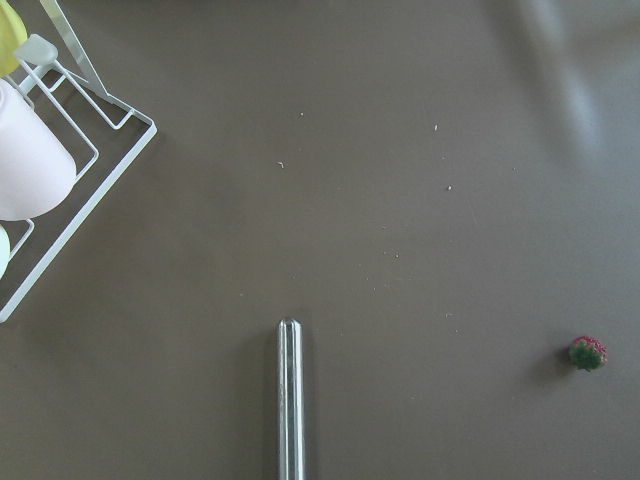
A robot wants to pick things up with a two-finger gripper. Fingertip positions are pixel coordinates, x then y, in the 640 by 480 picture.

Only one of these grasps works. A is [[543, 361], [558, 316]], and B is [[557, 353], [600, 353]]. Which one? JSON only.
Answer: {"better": "B", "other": "misses"}

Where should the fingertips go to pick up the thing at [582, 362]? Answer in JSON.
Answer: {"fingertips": [[573, 327], [585, 380]]}

